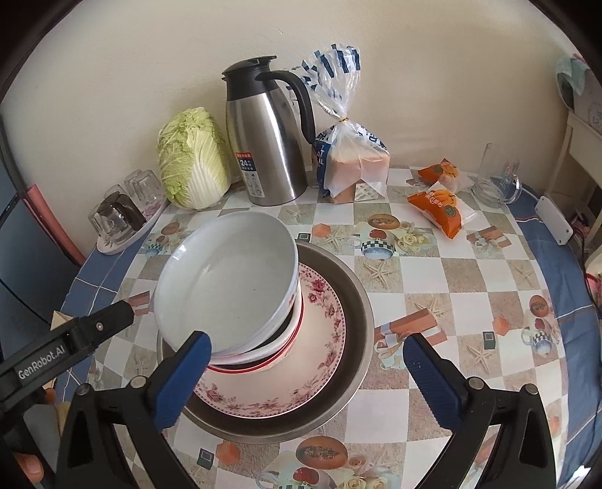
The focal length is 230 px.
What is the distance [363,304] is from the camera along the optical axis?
0.719 feet

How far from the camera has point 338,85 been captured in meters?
0.257

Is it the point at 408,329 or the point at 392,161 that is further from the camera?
the point at 392,161

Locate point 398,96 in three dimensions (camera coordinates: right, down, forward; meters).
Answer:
(0.187, -0.337, 0.343)

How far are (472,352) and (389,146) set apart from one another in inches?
17.01

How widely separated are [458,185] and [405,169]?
127 millimetres

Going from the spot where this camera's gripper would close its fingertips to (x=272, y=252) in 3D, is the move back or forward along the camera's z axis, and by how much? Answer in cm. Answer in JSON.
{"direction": "forward", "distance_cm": 3.9}

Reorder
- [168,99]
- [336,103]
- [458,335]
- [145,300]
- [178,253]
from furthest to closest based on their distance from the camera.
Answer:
[168,99] > [145,300] > [336,103] > [458,335] > [178,253]

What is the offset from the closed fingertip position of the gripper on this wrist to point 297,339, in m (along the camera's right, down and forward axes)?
(-0.009, 0.042, 0.106)

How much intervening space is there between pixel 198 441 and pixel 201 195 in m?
0.413

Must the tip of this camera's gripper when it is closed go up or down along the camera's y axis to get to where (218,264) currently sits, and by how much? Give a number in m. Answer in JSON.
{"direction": "up", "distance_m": 0.037}

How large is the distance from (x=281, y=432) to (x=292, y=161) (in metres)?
0.393

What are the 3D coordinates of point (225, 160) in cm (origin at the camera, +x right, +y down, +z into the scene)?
(-16.0, -21.1, 41.3)

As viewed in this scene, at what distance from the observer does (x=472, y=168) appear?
420mm

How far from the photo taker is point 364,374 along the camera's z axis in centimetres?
17.6

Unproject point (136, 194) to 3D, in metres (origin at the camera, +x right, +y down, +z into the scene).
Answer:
(-0.451, -0.190, 0.478)

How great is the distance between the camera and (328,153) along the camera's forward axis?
0.326 m

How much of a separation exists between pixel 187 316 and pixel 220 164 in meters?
0.343

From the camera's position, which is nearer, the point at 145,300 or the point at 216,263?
the point at 216,263

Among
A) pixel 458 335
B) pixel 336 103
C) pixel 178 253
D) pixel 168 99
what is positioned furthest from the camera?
pixel 168 99

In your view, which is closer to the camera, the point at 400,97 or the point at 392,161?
the point at 400,97

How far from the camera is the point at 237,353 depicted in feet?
0.421

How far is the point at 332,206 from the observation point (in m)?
0.400

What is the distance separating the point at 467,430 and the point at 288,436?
152 mm

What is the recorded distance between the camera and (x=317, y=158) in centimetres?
36.9

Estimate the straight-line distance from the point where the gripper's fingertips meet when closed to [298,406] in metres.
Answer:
0.089

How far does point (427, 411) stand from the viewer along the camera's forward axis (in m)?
0.186
